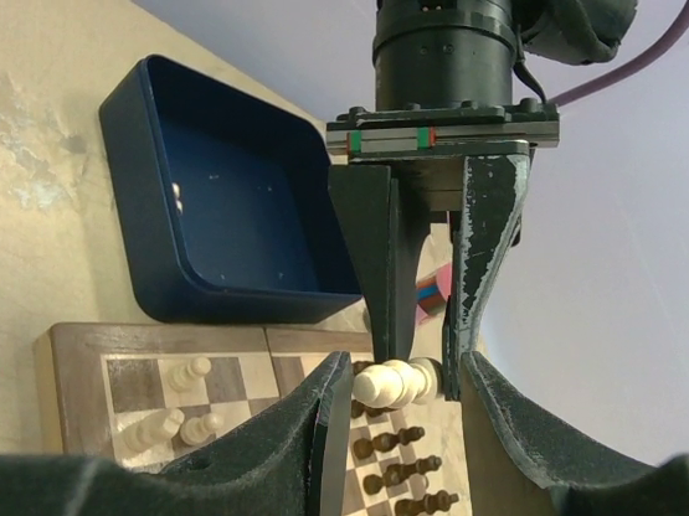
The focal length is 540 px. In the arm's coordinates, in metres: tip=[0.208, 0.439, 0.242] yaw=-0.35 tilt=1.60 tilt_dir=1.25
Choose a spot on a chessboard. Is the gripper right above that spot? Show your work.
Chessboard: pixel (106, 365)
Going straight down, the gripper lands at: (385, 370)
Error right in the image ≈ -0.012 m
Error up in the image ≈ 0.083 m
Image right, in the arm's axes = (cos(yaw), sin(yaw)) = (cos(-0.35), sin(-0.35)) = (0.939, -0.343)
Image up, in the arm's axes = (-sin(yaw), cos(yaw)) = (0.343, 0.939)
Move = error right · image right + error up · image up = -0.012 · (0.939, -0.343) + 0.083 · (0.343, 0.939) = (0.017, 0.082) m
New position = tip + move = (0.208, 0.439) + (0.017, 0.082) = (0.225, 0.521) m
Distance to move = √(0.017² + 0.082²) = 0.084 m
Lined up (within 0.02 m)? 0.084 ≥ 0.02, so no
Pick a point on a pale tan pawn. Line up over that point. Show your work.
Pale tan pawn: pixel (186, 372)
Going straight down, the gripper lands at: (385, 370)
Error right in the image ≈ 0.031 m (measured in the arm's xy plane; from this camera angle, the point appears left of the landing spot)
Error up in the image ≈ 0.099 m
Image right, in the arm's axes = (cos(yaw), sin(yaw)) = (cos(-0.35), sin(-0.35)) = (0.939, -0.343)
Image up, in the arm's axes = (-sin(yaw), cos(yaw)) = (0.343, 0.939)
Move = error right · image right + error up · image up = 0.031 · (0.939, -0.343) + 0.099 · (0.343, 0.939) = (0.063, 0.082) m
New position = tip + move = (0.208, 0.439) + (0.063, 0.082) = (0.271, 0.521) m
Distance to move = √(0.063² + 0.082²) = 0.103 m
Lined up before the move (within 0.02 m)? 0.103 ≥ 0.02, so no
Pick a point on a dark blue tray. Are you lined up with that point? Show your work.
Dark blue tray: pixel (237, 257)
Going straight down, the gripper lands at: (385, 370)
Error right in the image ≈ 0.053 m (measured in the arm's xy plane; from this camera angle, the point appears left of the landing spot)
Error up in the image ≈ 0.234 m
Image right, in the arm's axes = (cos(yaw), sin(yaw)) = (cos(-0.35), sin(-0.35)) = (0.939, -0.343)
Image up, in the arm's axes = (-sin(yaw), cos(yaw)) = (0.343, 0.939)
Move = error right · image right + error up · image up = 0.053 · (0.939, -0.343) + 0.234 · (0.343, 0.939) = (0.130, 0.202) m
New position = tip + move = (0.208, 0.439) + (0.130, 0.202) = (0.338, 0.641) m
Distance to move = √(0.130² + 0.202²) = 0.240 m
Lined up (within 0.02 m)? 0.240 ≥ 0.02, so no
